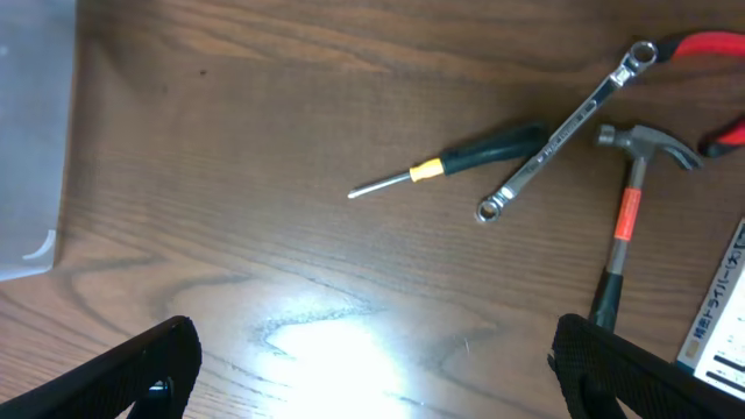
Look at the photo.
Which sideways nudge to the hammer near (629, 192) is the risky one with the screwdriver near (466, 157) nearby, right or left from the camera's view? left
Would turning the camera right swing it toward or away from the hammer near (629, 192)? toward
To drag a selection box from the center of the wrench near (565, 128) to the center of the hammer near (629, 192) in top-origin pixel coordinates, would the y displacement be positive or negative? positive
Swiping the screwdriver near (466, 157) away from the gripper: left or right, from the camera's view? right
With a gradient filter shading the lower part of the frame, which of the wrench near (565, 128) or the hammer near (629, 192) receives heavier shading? the hammer
